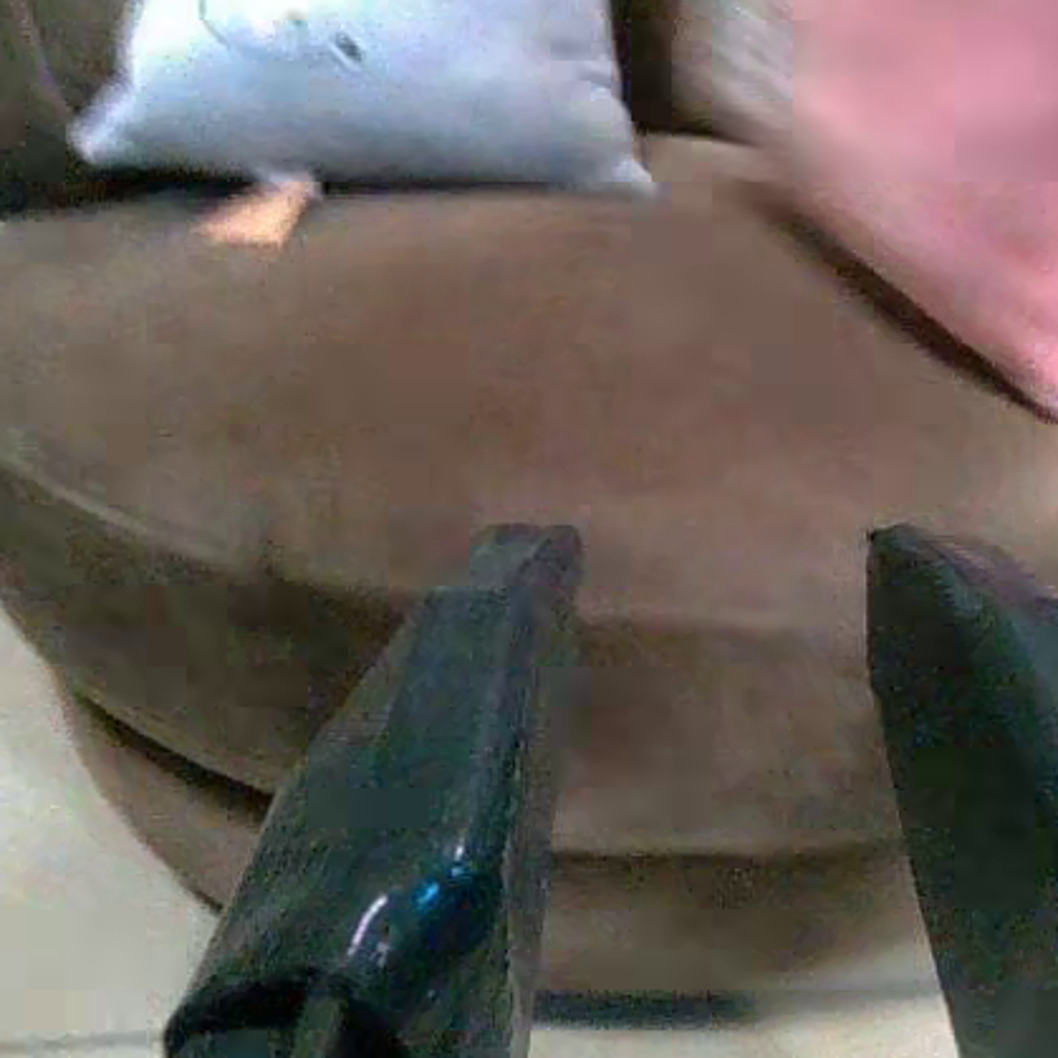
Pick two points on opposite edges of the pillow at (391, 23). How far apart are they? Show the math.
True span ~ 23.8 cm
Edges: (130, 23), (607, 23)
Apparent span = 607 - 130 = 477 px
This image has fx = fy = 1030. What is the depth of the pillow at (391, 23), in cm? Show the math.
Distance from the camera = focal length * true span / apparent span = 1030 * 23.8 / 477 = 51.4 cm
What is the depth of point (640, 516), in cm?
38.2
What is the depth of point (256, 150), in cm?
51.6
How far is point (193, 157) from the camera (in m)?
0.518
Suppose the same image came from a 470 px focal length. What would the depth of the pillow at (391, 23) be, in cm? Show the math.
Distance from the camera = focal length * true span / apparent span = 470 * 23.8 / 477 = 23.5 cm
